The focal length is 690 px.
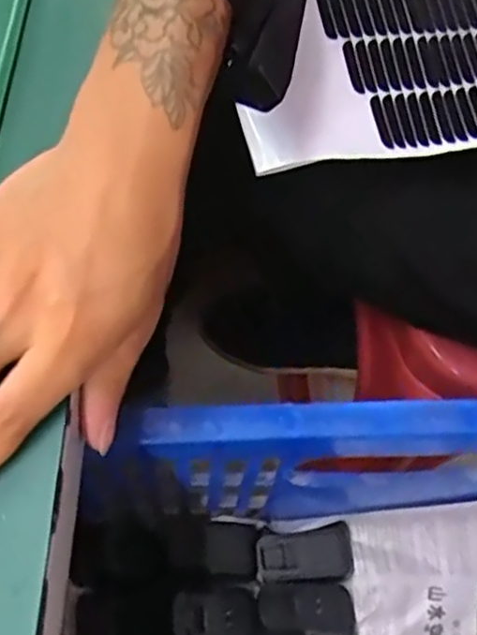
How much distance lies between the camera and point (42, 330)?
0.853 feet

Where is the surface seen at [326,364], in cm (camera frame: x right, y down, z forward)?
(10.9, 5.8, 87.8)

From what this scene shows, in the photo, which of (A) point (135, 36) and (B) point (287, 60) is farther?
(B) point (287, 60)

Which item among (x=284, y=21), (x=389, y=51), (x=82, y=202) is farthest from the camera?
(x=389, y=51)

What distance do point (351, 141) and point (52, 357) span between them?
243 mm

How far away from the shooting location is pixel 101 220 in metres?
0.269

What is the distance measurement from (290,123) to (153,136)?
0.145m

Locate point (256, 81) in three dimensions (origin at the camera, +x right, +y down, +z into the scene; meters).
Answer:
(0.009, -0.117, 0.335)

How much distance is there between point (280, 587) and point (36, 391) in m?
0.300

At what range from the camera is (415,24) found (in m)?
0.451

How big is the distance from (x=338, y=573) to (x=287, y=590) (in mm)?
40

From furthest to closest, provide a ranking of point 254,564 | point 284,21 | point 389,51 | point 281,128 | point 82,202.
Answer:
1. point 254,564
2. point 389,51
3. point 281,128
4. point 284,21
5. point 82,202

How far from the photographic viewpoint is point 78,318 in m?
0.262

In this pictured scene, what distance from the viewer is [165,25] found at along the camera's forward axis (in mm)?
282

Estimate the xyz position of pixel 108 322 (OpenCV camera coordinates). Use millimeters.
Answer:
(-51, 2, 267)

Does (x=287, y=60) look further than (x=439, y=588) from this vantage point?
No

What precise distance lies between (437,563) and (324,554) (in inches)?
3.40

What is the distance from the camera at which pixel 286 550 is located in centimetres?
50.2

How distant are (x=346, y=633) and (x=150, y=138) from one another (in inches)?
14.26

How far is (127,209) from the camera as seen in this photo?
273 mm

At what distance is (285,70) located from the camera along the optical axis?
0.342 meters

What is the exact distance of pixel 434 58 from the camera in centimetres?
45.1
